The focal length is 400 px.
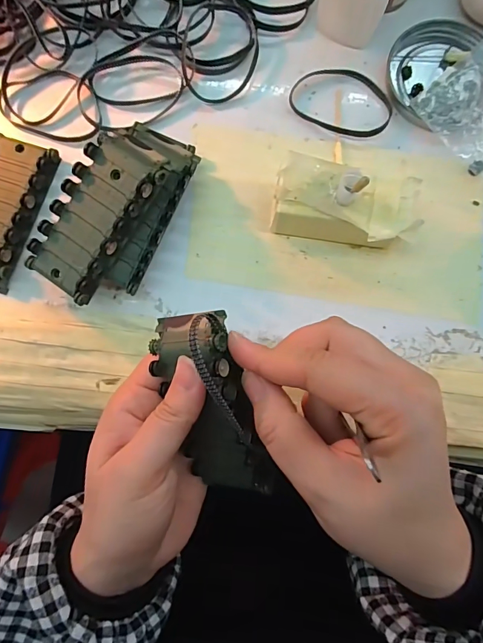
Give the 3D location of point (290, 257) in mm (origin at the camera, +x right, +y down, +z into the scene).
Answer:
(32, -42, 264)

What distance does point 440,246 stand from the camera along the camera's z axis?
0.871 feet

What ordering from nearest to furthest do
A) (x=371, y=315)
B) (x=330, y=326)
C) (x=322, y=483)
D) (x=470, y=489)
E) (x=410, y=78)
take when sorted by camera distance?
(x=322, y=483) → (x=330, y=326) → (x=470, y=489) → (x=371, y=315) → (x=410, y=78)

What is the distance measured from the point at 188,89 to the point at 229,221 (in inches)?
3.81

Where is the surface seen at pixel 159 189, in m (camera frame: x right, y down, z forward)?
(-0.047, -0.076, 0.234)

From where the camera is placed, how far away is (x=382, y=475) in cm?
14.9

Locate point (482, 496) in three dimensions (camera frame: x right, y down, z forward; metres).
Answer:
(0.124, 0.090, 0.202)

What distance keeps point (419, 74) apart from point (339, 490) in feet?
0.94

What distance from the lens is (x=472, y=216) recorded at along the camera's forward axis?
0.27 m

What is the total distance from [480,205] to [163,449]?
0.836ft

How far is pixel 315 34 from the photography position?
0.961 feet

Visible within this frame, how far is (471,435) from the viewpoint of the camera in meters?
0.24

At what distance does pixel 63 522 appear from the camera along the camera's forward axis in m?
0.21

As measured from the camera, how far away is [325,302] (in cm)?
26.0

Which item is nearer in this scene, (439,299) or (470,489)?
(470,489)

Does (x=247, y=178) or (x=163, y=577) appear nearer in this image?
(x=163, y=577)

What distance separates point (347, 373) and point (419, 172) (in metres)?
0.19

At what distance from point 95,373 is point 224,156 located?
0.17 meters

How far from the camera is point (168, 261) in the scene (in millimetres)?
264

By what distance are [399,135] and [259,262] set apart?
0.13 meters

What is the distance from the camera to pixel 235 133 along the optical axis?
0.915ft

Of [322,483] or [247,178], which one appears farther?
[247,178]

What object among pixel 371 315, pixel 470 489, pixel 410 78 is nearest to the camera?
pixel 470 489
